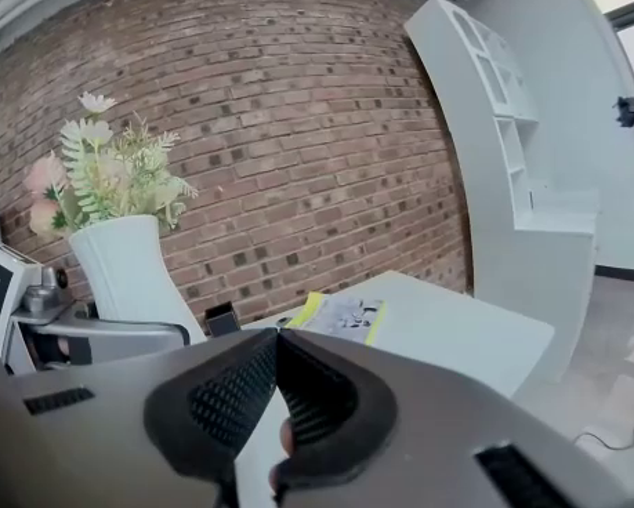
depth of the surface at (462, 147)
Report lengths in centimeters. 86.0
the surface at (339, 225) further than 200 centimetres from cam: No
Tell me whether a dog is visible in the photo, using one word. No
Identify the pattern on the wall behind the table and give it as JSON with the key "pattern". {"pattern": "brick"}
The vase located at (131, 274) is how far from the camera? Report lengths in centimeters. 11.1
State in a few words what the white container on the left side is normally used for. Holding flowers
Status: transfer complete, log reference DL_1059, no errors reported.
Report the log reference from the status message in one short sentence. The log reference is DL_1059.
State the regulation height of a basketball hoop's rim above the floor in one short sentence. A regulation basketball rim is 10 feet (about 3.05 metres) above the floor.
